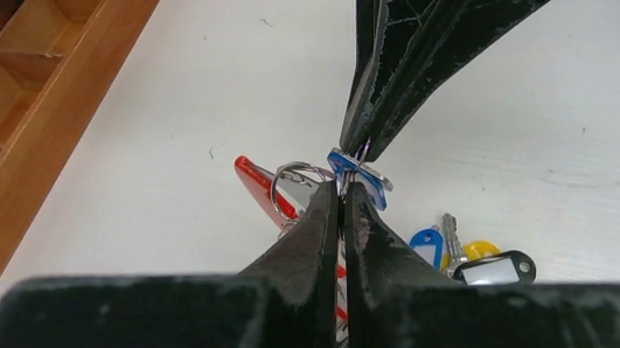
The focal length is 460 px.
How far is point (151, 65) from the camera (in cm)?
40.6
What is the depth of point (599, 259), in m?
0.26
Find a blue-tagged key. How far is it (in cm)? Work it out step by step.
Position in the image: (426, 243)
Edges: (417, 233), (443, 255)
Size in the image = sqrt((443 - 417)**2 + (255 - 233)**2) = 34 px
True size ~ 2.0 cm
Distance = focal length * true size / size in the image = 460 * 2.0 / 34 = 27.1 cm
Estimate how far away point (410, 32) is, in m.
0.11
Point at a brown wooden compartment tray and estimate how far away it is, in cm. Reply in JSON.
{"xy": [65, 83], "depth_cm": 35.5}
